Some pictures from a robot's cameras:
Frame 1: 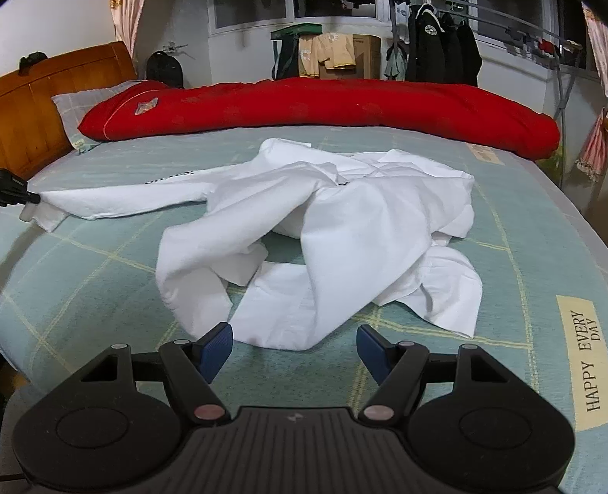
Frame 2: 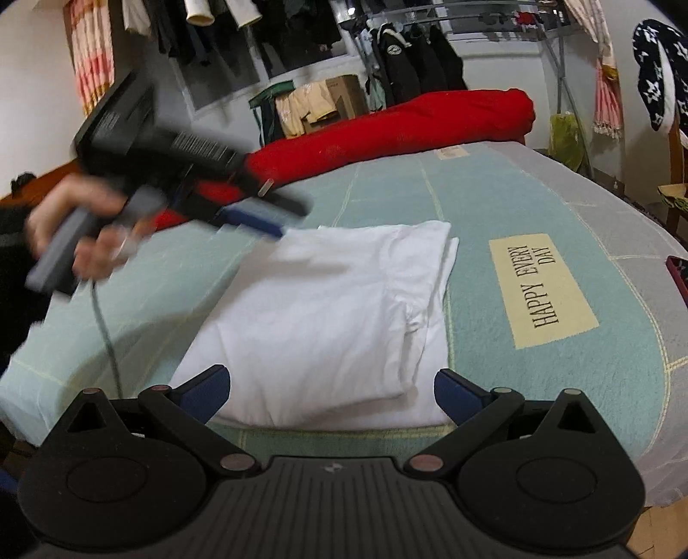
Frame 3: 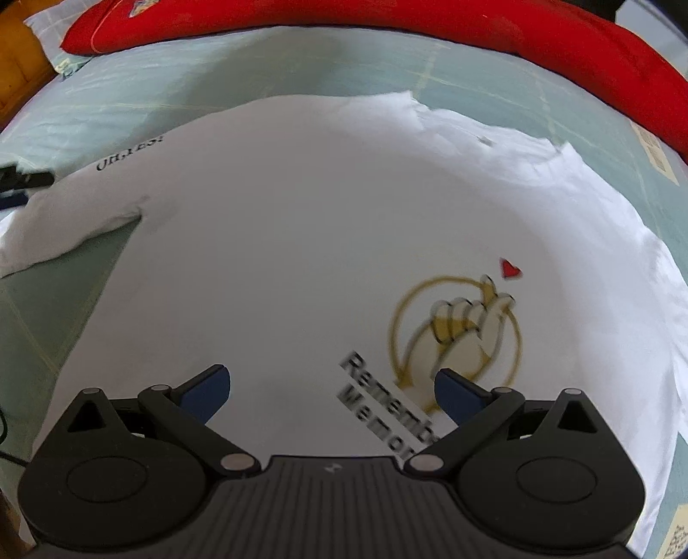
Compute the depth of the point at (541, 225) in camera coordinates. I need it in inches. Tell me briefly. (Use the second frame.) 12.7 inches.
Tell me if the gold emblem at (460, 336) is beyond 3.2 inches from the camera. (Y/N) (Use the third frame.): Y
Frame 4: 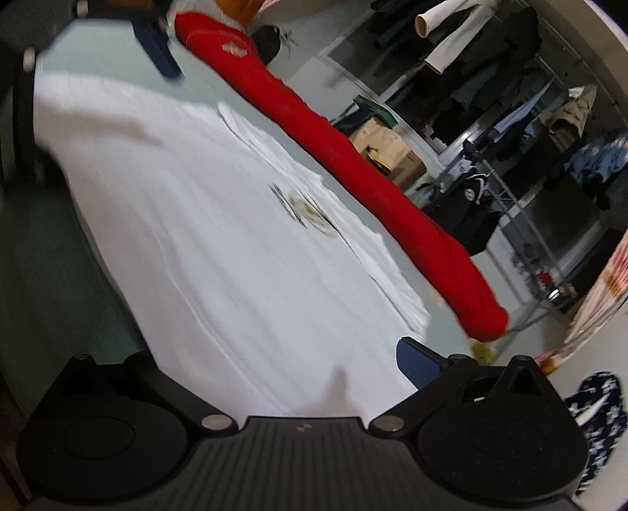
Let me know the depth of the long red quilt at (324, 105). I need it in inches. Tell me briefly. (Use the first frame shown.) Roughly 27.7 inches.
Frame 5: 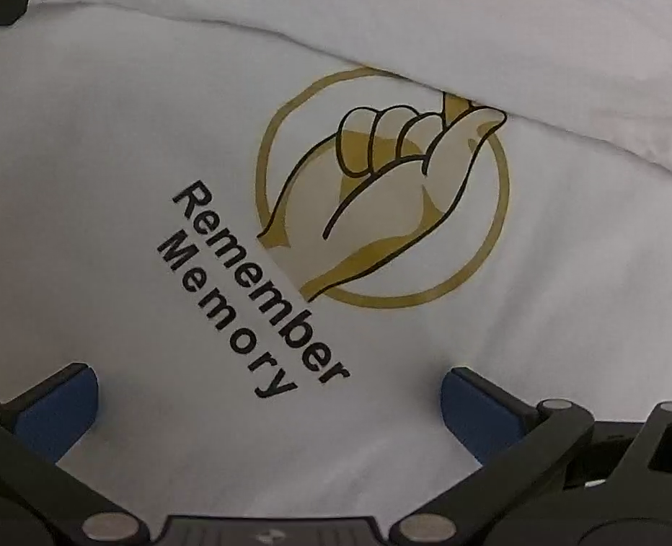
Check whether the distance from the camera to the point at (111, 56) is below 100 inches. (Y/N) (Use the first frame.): Y
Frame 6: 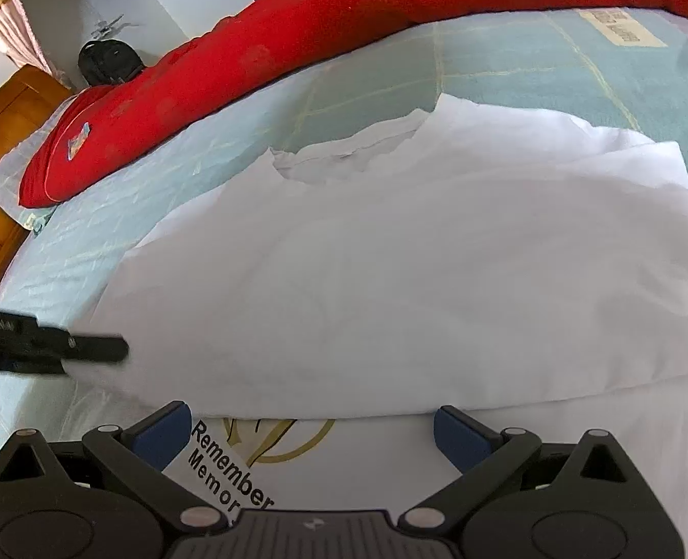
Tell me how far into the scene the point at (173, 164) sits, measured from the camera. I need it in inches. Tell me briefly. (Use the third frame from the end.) Roughly 8.5 inches from the viewpoint.
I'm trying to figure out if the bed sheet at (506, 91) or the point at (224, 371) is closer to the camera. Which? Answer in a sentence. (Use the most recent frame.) The point at (224, 371) is nearer.
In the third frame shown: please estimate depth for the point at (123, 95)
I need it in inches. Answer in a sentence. The depth is 14.0 inches.
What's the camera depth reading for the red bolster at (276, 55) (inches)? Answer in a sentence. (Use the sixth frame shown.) That's 19.6 inches.
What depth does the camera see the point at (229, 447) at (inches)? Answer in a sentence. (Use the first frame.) The depth is 1.7 inches.
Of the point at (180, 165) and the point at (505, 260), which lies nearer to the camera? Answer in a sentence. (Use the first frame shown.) The point at (505, 260) is the nearer one.
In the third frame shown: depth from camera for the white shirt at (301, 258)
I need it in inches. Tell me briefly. Looks like 7.6 inches.
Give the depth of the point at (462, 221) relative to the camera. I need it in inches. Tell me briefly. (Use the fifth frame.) Somewhere near 6.2 inches.
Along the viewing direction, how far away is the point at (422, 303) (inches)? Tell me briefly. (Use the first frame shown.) Roughly 8.8 inches.
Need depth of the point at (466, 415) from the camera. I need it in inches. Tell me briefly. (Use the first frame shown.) 1.9 inches or so.
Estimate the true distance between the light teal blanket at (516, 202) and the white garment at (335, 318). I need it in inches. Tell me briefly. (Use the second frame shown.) Around 12.6 inches, point to point.
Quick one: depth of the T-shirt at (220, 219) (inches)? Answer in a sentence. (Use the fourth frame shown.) That's 8.4 inches.
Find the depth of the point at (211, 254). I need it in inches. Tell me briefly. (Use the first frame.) Depth: 7.5 inches.
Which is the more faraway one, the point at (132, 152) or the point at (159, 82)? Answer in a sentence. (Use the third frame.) My answer is the point at (159, 82).
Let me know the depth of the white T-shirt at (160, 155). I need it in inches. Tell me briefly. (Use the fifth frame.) About 6.5 inches from the camera.
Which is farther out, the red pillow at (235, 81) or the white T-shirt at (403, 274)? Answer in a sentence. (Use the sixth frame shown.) The red pillow is the more distant one.
